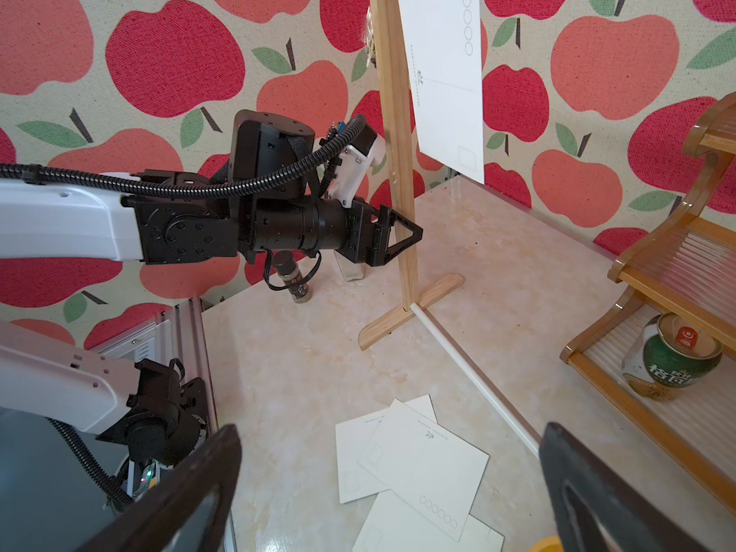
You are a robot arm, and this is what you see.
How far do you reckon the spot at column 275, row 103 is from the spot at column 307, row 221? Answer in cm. Looks like 41.6 cm.
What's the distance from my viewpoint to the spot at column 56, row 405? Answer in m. 0.320 m, roughly.
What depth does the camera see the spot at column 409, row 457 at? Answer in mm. 410 mm, roughly.
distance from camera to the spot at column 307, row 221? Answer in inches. About 11.5 in.
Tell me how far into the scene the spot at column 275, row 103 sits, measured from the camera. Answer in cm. 59.4 cm or so.
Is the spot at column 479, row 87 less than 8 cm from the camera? No
